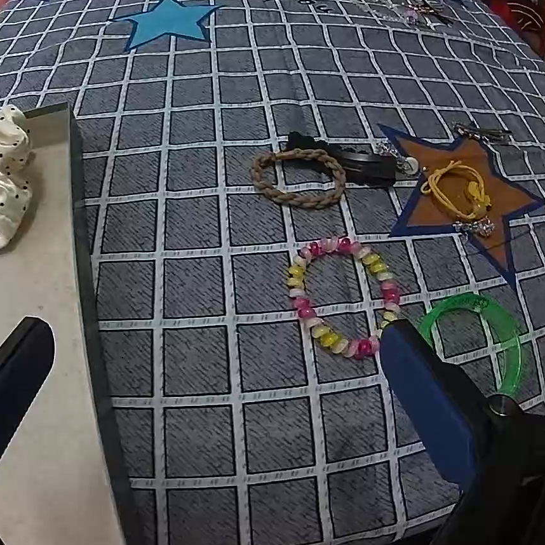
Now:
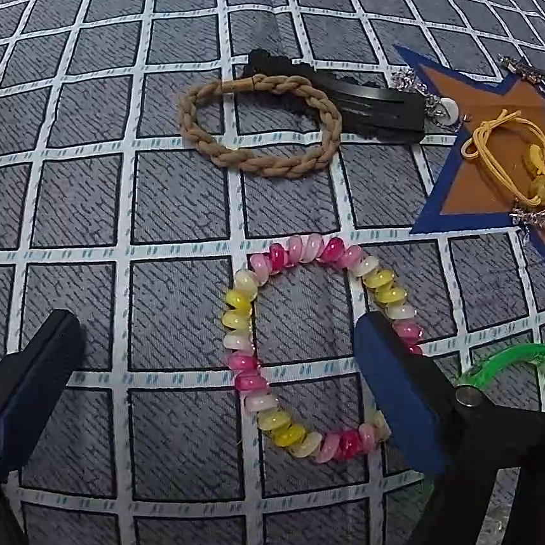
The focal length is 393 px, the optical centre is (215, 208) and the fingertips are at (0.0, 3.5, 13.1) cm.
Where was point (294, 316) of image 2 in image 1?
[326, 280]
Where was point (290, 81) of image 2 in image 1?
[315, 152]
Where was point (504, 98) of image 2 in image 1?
[453, 152]
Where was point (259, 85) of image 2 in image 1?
[297, 155]
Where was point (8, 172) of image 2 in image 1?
[140, 205]
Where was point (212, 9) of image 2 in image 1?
[259, 102]
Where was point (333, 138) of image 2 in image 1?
[341, 185]
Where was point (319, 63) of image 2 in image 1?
[331, 139]
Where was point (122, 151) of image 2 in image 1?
[218, 194]
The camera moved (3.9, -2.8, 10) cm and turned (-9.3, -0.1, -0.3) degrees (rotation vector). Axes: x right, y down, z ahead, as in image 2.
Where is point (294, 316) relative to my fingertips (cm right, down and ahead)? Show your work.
Match in image 1: (326, 280)
Lens distortion: small
Without the rotation = (326, 280) rotated by (9.3, 0.1, 0.3) degrees = (325, 216)
Disparity in y = 216 − 316 = -100 px
Pixels from centre = 216 − 208 = 8 px
Depth = (focal length × move down − pixels from centre × move ahead) ÷ disparity = (393 × (-2.8) − 8 × 10) ÷ (-100) = (-1100.4 − 80) ÷ (-100) = -1180.4 ÷ (-100) = 11.8 cm
Right of the camera ≈ 2.5 cm
Down from the camera ≈ 3.4 cm
Offset = (right, down, depth) − fingertips = (2.5, 3.4, 11.8) − (0.0, 3.5, 13.1) = (2.5, -0.1, -1.3) cm
Between the fingers? maybe
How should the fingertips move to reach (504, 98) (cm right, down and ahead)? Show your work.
Match in image 1: (453, 152)
Lens distortion: too large to triangulate
Depth by eye ≈ 16.3 cm
Right of the camera ≈ 15.6 cm
Down from the camera ≈ -5.9 cm
Offset = (right, down, depth) − fingertips = (15.6, -5.9, 16.3) − (0.0, 3.5, 13.1) = (15.6, -9.4, 3.2) cm
Between the fingers? no
